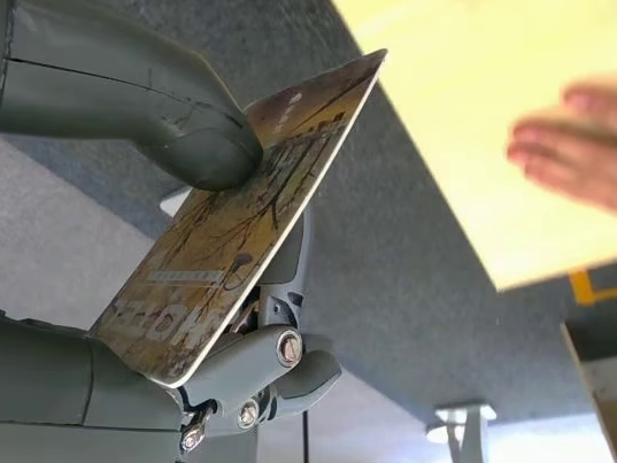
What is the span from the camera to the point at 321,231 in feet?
5.73

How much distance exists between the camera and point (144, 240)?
72.46 inches

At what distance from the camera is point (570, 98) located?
357mm

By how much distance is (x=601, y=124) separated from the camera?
0.37 metres

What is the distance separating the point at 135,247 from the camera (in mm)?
1879

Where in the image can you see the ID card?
[238, 228]
